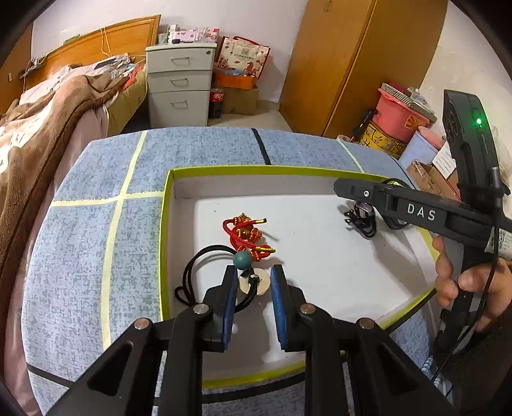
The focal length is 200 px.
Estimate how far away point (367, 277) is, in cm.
15.6
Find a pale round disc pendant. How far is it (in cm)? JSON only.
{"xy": [254, 283], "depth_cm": 11.7}
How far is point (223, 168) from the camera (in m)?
0.16
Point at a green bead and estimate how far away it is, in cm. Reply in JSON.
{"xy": [242, 259], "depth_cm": 11.9}
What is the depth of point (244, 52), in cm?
100.3
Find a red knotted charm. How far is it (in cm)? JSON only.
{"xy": [245, 235], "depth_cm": 14.6}
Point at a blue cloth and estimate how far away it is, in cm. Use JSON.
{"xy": [96, 256], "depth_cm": 11.9}
